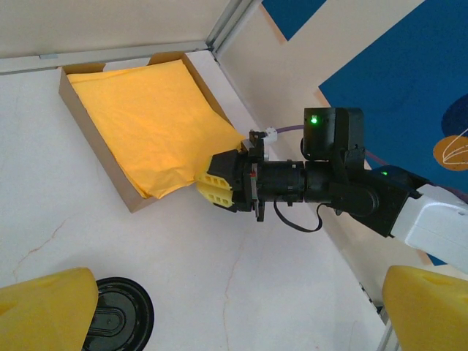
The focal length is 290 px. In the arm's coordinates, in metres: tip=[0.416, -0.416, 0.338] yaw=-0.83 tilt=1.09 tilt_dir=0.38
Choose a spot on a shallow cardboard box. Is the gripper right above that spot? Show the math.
Shallow cardboard box: pixel (95, 142)
Spot straight below the gripper: (86, 325)
Error right in the image ≈ -0.043 m, after correcting for the viewing angle (in raw pixels, the point is right of the landing spot)
Error up in the image ≈ 0.220 m
Image right, in the arm's axes = (cos(yaw), sin(yaw)) = (cos(-0.83), sin(-0.83)) = (0.675, -0.738)
Image up, in the arm's axes = (-sin(yaw), cos(yaw)) = (0.738, 0.675)
Move = error right × image right + error up × image up = -0.043 × (0.675, -0.738) + 0.220 × (0.738, 0.675) = (0.133, 0.180) m
New position = tip + move = (0.416, -0.416) + (0.133, 0.180) = (0.549, -0.236) m
Length of the move = √(0.133² + 0.180²) = 0.224 m
Lined up (within 0.02 m)? 0.224 ≥ 0.02, so no
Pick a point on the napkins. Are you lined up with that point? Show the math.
Napkins: pixel (150, 124)
Spot straight below the gripper: (86, 325)
Error right in the image ≈ 0.021 m
Error up in the image ≈ 0.264 m
Image right, in the arm's axes = (cos(yaw), sin(yaw)) = (cos(-0.83), sin(-0.83)) = (0.675, -0.738)
Image up, in the arm's axes = (-sin(yaw), cos(yaw)) = (0.738, 0.675)
Move = error right × image right + error up × image up = 0.021 × (0.675, -0.738) + 0.264 × (0.738, 0.675) = (0.209, 0.163) m
New position = tip + move = (0.416, -0.416) + (0.209, 0.163) = (0.625, -0.253) m
Length of the move = √(0.209² + 0.163²) = 0.265 m
Lined up (within 0.02 m)? 0.265 ≥ 0.02, so no
